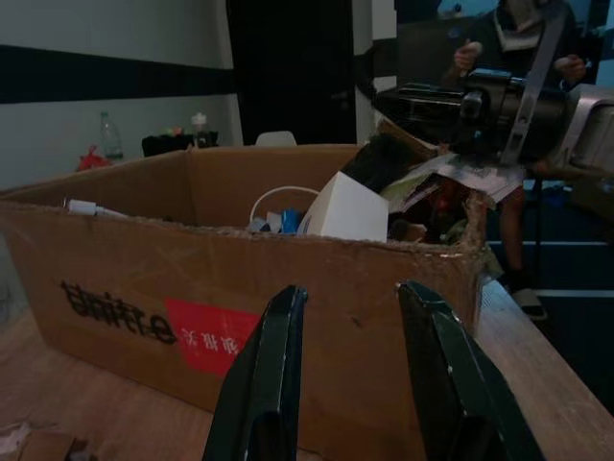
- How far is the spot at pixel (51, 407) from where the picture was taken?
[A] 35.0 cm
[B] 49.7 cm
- A
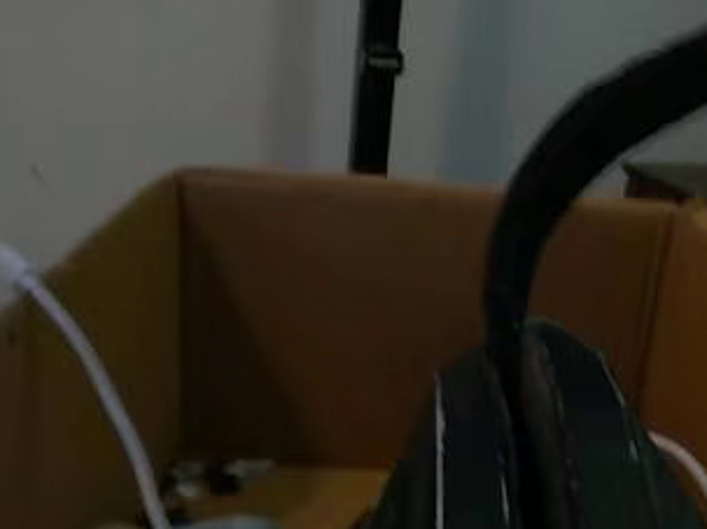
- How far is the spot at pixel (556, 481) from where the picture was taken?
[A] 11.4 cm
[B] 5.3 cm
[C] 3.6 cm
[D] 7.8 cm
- D
